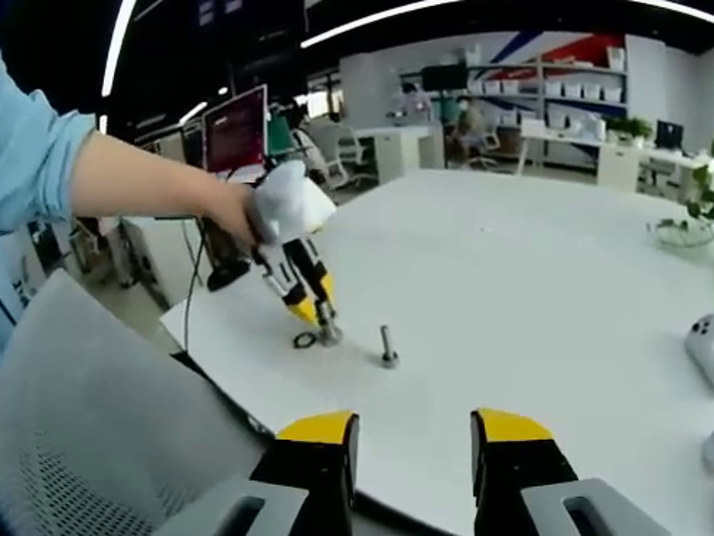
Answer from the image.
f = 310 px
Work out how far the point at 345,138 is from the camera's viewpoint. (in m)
4.18
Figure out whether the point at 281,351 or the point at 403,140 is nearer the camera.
point at 281,351
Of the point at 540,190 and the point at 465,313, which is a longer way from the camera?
point at 540,190
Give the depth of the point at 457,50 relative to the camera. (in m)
4.57
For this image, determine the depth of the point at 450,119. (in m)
3.62
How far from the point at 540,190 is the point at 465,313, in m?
0.69
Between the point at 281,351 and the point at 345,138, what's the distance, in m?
4.25
